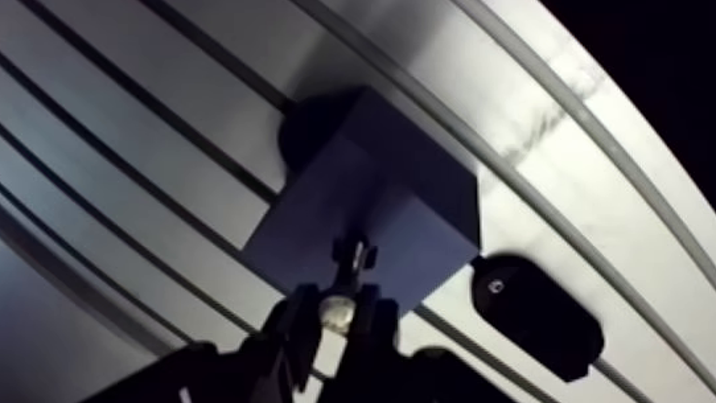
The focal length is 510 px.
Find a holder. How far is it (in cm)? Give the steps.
Position in the image: (538, 316)
Opposite edges: (511, 341), (559, 282)
Span in the image = √((559 − 511)² + (341 − 282)²) = 76 px
Real span ≈ 4.5 cm
Depth = focal length × real span / span in the image = 510 × 4.5 / 76 = 30.2 cm
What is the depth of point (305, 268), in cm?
21.3
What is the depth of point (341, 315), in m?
0.172
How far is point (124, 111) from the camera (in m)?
0.249
